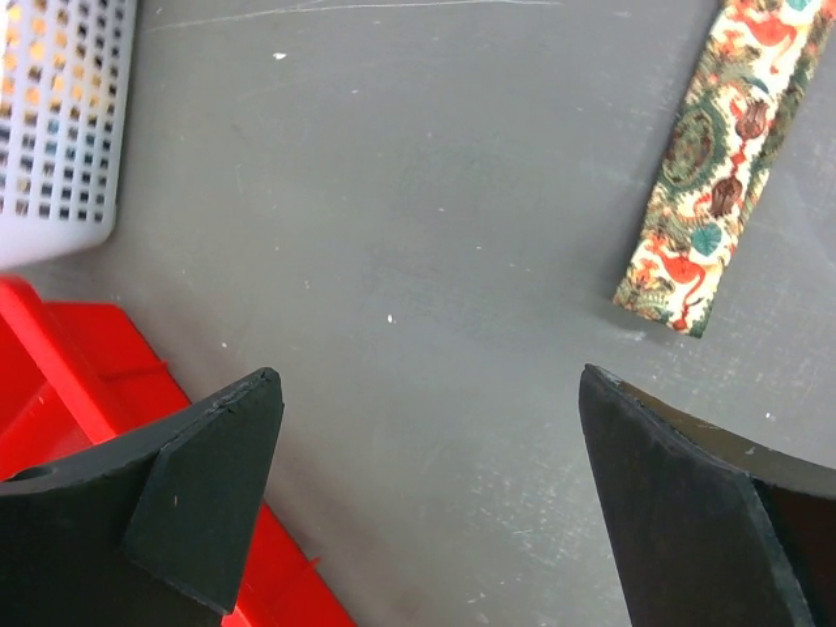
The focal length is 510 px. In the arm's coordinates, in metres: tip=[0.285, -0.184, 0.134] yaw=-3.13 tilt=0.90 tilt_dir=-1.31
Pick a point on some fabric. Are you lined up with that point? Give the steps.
Fabric: at (755, 68)
Spot straight below the gripper: (498, 350)
Gap right in the image ≈ 0.111 m
Gap up in the image ≈ 0.123 m
Image right, in the arm's axes = (cos(yaw), sin(yaw)) = (cos(-3.13), sin(-3.13)) = (-1.000, -0.012)
Image up, in the arm's axes = (-sin(yaw), cos(yaw)) = (0.012, -1.000)
Move = gap right × image right + gap up × image up = 0.111 × (-1.000, -0.012) + 0.123 × (0.012, -1.000) = (-0.110, -0.124) m
Goal = tip + move = (0.285, -0.184) + (-0.110, -0.124) = (0.175, -0.308) m
Distance to move = √((-0.110)² + (-0.124)²) = 0.166 m
Lined up (within 0.02 m)? 0.166 ≥ 0.02, so no
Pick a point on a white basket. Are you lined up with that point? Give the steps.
White basket: at (65, 65)
Spot straight below the gripper: (498, 350)
Gap right in the image ≈ -0.207 m
Gap up in the image ≈ 0.144 m
Image right, in the arm's axes = (cos(yaw), sin(yaw)) = (cos(-3.13), sin(-3.13)) = (-1.000, -0.012)
Image up, in the arm's axes = (-sin(yaw), cos(yaw)) = (0.012, -1.000)
Move = gap right × image right + gap up × image up = -0.207 × (-1.000, -0.012) + 0.144 × (0.012, -1.000) = (0.209, -0.142) m
Goal = tip + move = (0.285, -0.184) + (0.209, -0.142) = (0.494, -0.326) m
Distance to move = √(0.209² + (-0.142)²) = 0.253 m
Lined up (within 0.02 m)? 0.253 ≥ 0.02, so no
